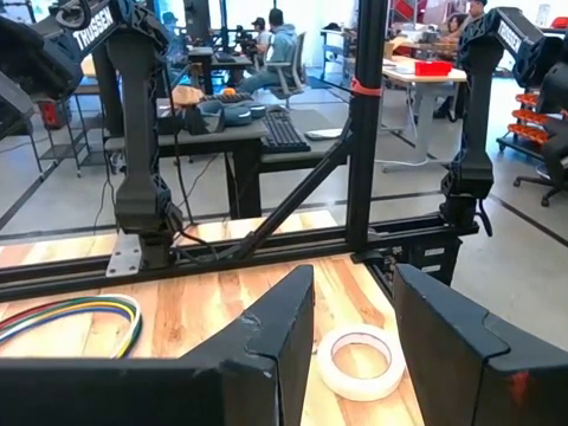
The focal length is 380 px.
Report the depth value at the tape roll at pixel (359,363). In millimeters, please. The tape roll at pixel (359,363) sits about 500 mm away.
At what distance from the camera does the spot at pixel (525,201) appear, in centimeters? Its depth is about 272.3 cm.
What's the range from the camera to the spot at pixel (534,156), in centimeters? Roughly 325.7 cm from the viewpoint.
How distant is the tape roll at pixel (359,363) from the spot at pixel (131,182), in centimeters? roughly 42.9 cm
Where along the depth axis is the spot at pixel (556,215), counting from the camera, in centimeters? Approximately 251.9 cm.
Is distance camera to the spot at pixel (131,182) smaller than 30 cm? no
